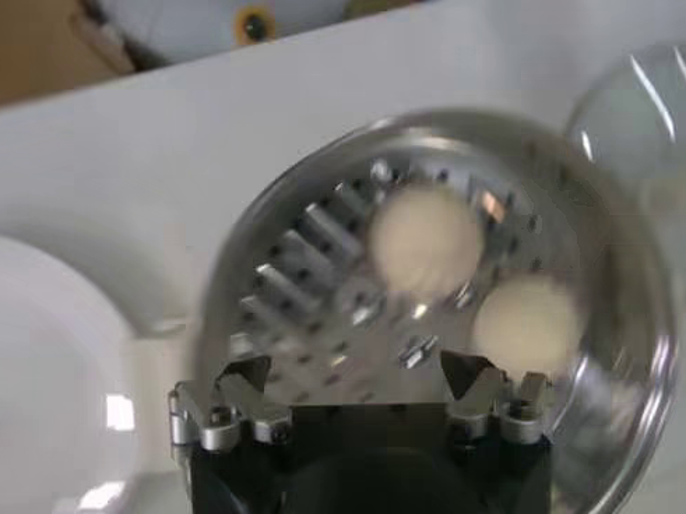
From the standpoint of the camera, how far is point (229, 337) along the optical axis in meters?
0.306

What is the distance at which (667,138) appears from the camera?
20.61 inches

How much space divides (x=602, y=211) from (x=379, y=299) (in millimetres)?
155

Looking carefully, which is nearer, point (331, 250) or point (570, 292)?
point (331, 250)

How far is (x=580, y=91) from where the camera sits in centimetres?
50.8

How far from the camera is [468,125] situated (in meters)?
0.254

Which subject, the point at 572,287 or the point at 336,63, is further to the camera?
the point at 336,63

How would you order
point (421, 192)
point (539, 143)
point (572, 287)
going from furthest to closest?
1. point (572, 287)
2. point (421, 192)
3. point (539, 143)

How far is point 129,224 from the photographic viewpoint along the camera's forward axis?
0.433m

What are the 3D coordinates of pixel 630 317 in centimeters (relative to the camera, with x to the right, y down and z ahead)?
(19.4, 4.1, 30.8)

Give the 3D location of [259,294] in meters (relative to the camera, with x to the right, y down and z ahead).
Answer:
(-0.056, 0.025, 0.309)

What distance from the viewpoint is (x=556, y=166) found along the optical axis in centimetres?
28.6

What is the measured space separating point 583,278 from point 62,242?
0.444m

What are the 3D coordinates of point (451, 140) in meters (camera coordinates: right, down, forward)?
(0.074, -0.079, 0.315)

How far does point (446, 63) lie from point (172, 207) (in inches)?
12.26

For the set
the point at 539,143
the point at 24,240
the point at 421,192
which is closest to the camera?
the point at 539,143

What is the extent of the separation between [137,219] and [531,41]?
1.458ft

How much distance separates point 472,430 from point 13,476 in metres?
0.467

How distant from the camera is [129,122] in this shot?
426 mm

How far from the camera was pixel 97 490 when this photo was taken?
42.9 cm

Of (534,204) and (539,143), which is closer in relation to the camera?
(539,143)

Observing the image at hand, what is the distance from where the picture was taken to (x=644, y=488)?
539 millimetres

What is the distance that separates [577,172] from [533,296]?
0.087 meters
